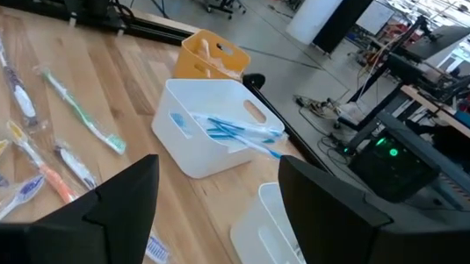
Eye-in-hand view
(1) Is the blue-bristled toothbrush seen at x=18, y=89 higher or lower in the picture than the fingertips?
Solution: higher
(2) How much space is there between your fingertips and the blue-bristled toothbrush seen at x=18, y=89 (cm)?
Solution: 36.1
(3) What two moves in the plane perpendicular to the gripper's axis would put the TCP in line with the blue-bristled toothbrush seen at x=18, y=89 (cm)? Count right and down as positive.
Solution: (-24.1, 4.0)
